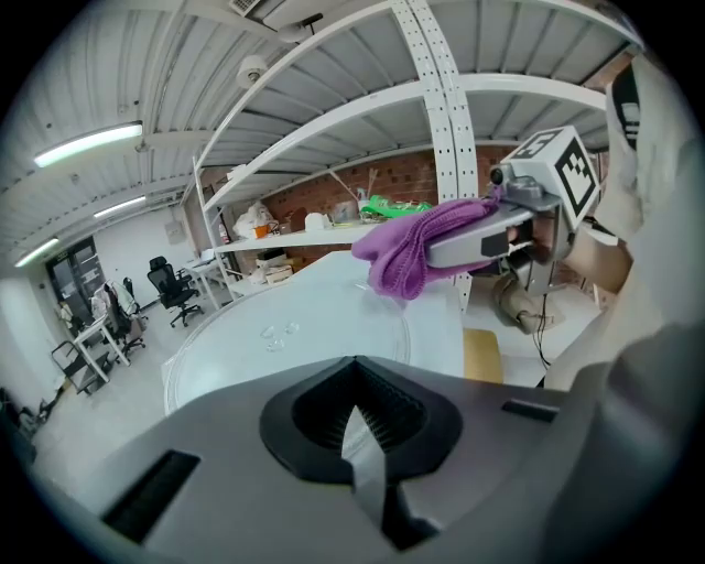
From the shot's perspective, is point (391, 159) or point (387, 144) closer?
point (387, 144)

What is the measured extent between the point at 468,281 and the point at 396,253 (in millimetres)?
442

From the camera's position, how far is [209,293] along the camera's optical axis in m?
2.204

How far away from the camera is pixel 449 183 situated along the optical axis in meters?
0.369

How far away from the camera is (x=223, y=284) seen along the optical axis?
327.9cm

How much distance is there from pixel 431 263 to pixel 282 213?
5.939 feet

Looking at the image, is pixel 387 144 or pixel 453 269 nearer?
pixel 453 269

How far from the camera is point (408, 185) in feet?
3.224

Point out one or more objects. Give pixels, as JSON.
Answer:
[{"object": "plate", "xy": [288, 329]}]

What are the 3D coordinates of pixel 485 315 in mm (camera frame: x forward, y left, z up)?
(605, -581, -171)

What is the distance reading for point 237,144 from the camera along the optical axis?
1.004 m

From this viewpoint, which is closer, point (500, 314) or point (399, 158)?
point (500, 314)

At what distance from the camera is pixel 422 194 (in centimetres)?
96.4

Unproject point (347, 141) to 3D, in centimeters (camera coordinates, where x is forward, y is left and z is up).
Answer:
(69.1, 2.5, 67.3)

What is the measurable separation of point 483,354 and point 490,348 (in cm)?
3.2

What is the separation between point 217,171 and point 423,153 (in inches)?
122.12

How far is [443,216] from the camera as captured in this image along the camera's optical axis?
13.6cm

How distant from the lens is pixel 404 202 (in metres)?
1.039
